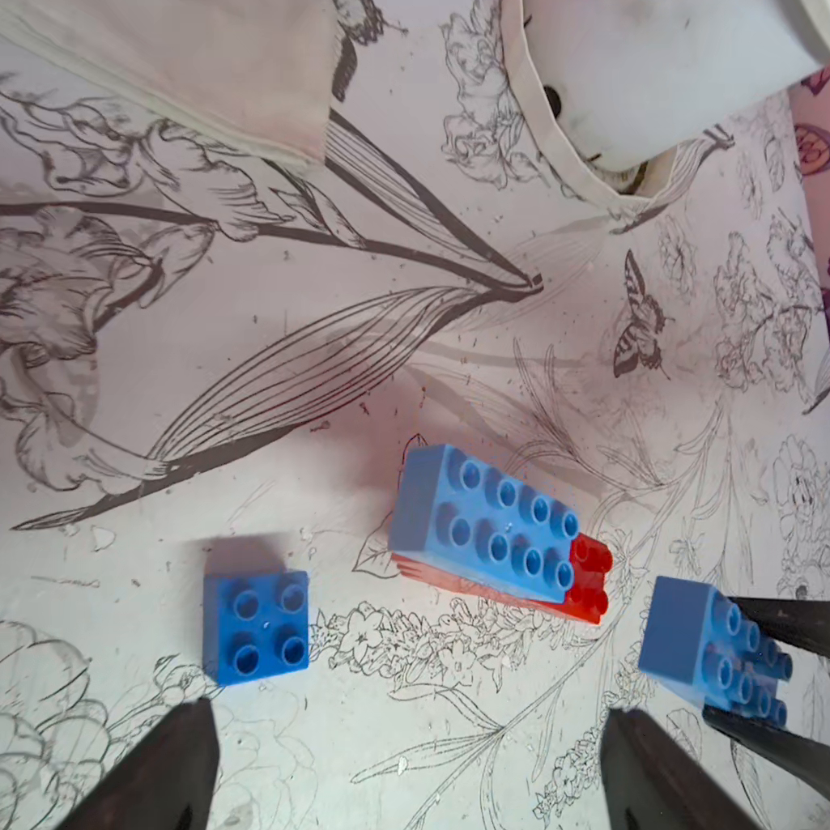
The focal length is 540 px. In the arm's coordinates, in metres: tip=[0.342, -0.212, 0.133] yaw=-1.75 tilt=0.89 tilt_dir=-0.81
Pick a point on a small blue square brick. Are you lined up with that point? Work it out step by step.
Small blue square brick: at (253, 606)
Spot straight below the gripper: (230, 656)
Gap right in the image ≈ 0.006 m
Gap up in the image ≈ 0.013 m
Image right, in the arm's axes = (cos(yaw), sin(yaw)) = (cos(-1.75), sin(-1.75)) = (-0.178, -0.984)
Image up, in the arm's axes = (-sin(yaw), cos(yaw)) = (0.984, -0.178)
Move = gap right * image right + gap up * image up = 0.006 * (-0.178, -0.984) + 0.013 * (0.984, -0.178) = (0.012, -0.008) m
Goal = tip + move = (0.342, -0.212) + (0.012, -0.008) = (0.354, -0.220) m
Distance to move = sqrt(0.012^2 + (-0.008)^2) = 0.014 m
Lined up (within 0.02 m)? 0.014 < 0.02, so yes
